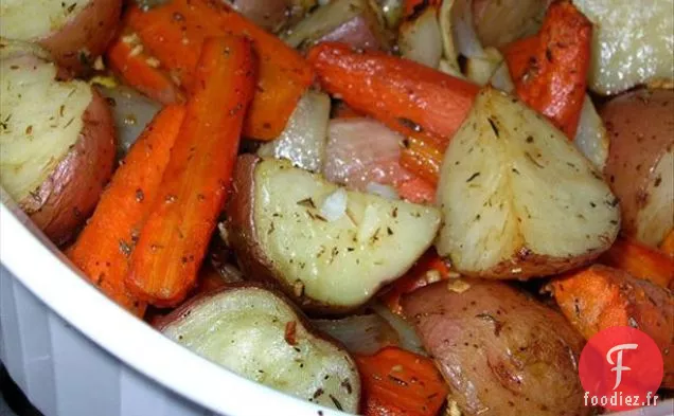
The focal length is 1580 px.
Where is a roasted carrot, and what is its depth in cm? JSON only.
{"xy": [196, 176], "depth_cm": 39.1}
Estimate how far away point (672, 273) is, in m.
0.43
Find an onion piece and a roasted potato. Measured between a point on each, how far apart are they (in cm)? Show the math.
Onion piece: at (359, 332), depth: about 39.4 cm
Roasted potato: at (322, 235), depth: about 39.1 cm
Difference across the image: about 2.6 cm
Depth difference = 39.4 - 39.1 = 0.3 cm
Distance = sqrt(difference across the image^2 + depth difference^2) = sqrt(2.6^2 + 0.3^2) = 2.6 cm
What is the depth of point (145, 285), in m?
0.38
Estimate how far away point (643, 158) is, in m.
0.43
